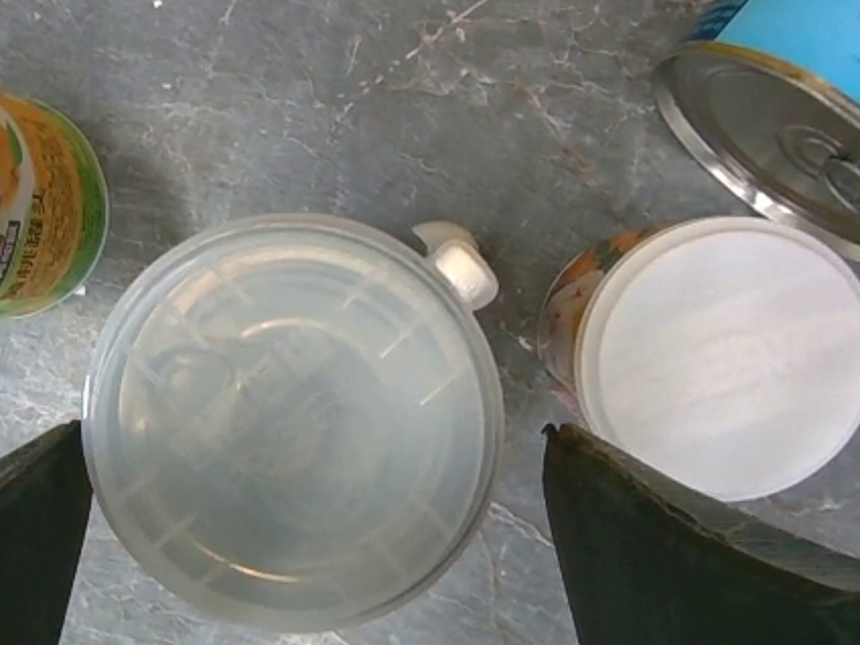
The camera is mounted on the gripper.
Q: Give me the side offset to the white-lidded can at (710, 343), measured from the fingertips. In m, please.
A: 0.089m to the right
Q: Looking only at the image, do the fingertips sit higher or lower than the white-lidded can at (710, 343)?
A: lower
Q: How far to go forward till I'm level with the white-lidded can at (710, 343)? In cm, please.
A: 3.3cm
